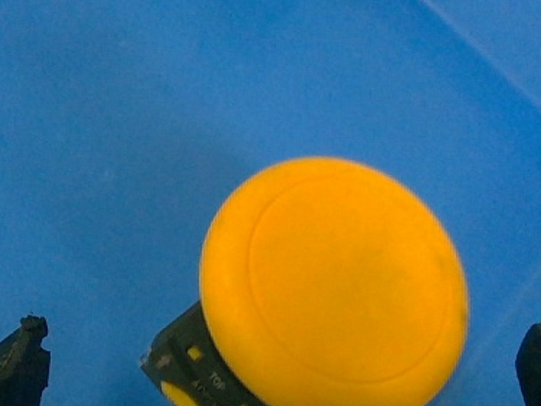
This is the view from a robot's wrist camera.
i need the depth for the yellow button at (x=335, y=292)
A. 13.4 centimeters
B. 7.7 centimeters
B
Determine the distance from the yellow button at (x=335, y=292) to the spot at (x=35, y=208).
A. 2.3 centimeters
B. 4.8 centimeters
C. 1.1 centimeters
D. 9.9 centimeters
D
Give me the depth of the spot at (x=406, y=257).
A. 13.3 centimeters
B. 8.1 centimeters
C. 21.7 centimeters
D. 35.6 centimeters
B
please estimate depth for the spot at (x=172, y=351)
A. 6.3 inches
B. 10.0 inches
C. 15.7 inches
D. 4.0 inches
D
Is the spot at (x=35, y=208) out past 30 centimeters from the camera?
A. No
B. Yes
A
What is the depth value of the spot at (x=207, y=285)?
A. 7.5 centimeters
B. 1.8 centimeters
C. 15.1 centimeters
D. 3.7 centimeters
A
